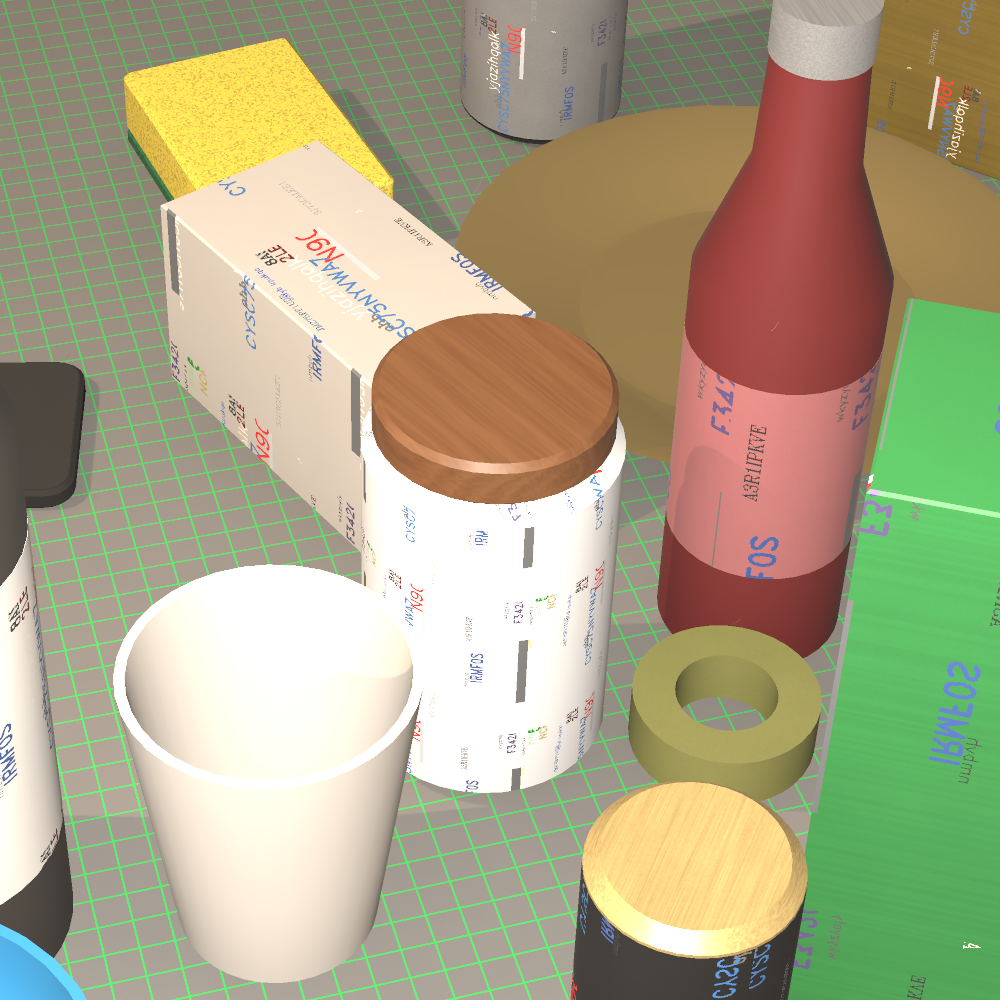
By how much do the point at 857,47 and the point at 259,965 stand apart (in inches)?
11.96

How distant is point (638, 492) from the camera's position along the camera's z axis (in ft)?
2.97

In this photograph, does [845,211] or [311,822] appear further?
[845,211]

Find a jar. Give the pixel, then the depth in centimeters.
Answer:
(496,540), 72.3 centimeters

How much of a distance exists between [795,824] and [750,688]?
0.168ft

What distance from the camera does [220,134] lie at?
1.00 m

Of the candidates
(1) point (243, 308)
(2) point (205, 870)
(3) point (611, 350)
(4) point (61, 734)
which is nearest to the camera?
(2) point (205, 870)

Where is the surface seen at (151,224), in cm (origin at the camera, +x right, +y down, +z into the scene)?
(-13.4, -10.6, 101.1)

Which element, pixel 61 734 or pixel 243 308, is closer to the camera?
pixel 61 734

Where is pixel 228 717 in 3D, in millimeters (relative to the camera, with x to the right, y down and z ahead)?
(-78, 63, 756)

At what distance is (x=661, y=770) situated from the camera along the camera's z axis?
2.634ft

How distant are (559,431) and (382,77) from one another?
1.335 ft

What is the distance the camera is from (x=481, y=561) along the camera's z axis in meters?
0.73

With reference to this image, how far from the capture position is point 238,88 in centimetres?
102.5

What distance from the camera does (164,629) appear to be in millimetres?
723

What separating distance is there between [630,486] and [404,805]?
6.50 inches

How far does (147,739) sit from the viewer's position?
683 mm

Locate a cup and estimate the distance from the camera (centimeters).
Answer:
[272, 714], 76.0 centimeters

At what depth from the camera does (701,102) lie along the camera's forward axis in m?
1.08
